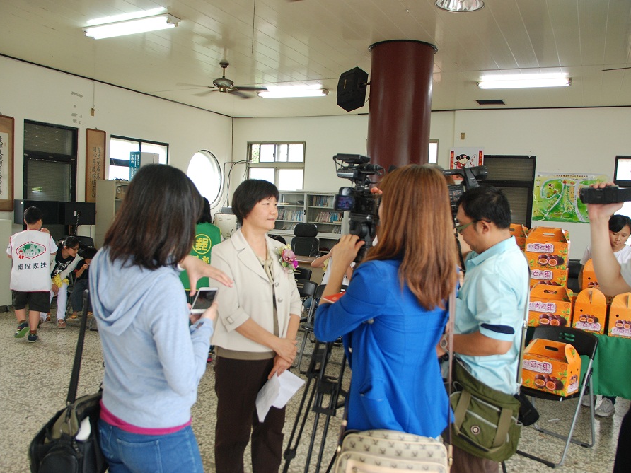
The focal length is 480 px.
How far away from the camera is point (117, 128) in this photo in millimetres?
8970

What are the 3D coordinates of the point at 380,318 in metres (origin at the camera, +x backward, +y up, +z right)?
(-1.35, -0.23, 0.18)

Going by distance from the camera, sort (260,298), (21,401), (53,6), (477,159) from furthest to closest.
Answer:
(477,159) > (53,6) > (21,401) > (260,298)

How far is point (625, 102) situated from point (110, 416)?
991 centimetres

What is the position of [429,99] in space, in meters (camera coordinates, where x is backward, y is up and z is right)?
(-5.90, 1.67, 1.39)

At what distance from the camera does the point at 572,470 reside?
2872 mm

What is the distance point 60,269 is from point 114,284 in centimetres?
560

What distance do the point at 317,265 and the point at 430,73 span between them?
13.5ft

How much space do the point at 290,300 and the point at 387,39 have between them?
184 inches

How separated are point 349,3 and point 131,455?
4.82m

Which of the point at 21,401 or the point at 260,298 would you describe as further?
the point at 21,401

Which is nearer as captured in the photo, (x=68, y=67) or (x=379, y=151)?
(x=379, y=151)

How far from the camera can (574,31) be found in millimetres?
5495

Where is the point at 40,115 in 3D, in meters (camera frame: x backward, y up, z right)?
(-7.71, 1.92, -4.36)

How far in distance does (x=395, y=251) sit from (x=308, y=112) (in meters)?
9.86

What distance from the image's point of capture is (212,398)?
145 inches

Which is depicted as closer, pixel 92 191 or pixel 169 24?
pixel 169 24

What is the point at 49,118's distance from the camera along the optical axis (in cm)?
784

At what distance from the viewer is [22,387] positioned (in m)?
3.80

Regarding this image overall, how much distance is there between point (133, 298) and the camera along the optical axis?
1.21m

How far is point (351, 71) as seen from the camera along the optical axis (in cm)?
599

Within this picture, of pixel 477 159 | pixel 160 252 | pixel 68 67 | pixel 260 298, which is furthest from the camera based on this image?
pixel 477 159

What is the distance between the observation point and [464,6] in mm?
4876
